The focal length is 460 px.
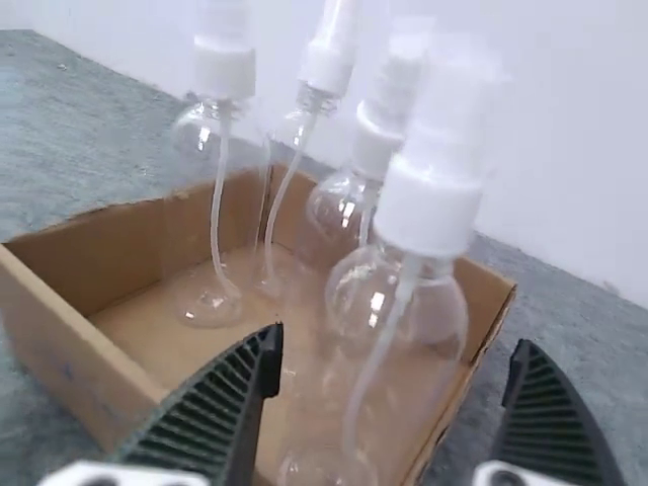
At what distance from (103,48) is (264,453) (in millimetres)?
521

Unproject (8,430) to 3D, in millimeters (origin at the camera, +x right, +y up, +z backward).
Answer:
(-114, -65, -158)

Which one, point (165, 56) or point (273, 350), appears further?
point (165, 56)

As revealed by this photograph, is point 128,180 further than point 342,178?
Yes

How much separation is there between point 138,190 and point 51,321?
18.6 centimetres

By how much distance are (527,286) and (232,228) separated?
22.3 centimetres

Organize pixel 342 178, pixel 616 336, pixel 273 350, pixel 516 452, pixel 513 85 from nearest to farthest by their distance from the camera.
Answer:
pixel 516 452
pixel 273 350
pixel 342 178
pixel 616 336
pixel 513 85

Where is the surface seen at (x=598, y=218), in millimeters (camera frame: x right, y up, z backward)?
(195, 19, -338)

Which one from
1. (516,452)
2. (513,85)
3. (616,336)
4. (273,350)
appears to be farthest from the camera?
(513,85)

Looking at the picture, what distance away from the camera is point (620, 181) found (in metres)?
0.323

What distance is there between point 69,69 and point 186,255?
392mm

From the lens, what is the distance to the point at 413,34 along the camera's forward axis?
1.162 feet

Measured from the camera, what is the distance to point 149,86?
506mm

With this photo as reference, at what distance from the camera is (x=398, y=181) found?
102mm

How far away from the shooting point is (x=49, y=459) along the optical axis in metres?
0.154

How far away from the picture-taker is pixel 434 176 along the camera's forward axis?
98mm

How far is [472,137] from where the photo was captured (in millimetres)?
95

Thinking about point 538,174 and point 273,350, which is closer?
point 273,350

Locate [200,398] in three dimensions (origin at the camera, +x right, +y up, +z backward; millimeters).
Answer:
(-27, -31, -92)

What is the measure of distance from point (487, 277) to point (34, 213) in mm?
255

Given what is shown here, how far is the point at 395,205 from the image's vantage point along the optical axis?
0.340ft

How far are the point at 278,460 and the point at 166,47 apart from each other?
44.6 centimetres

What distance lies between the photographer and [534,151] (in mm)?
342
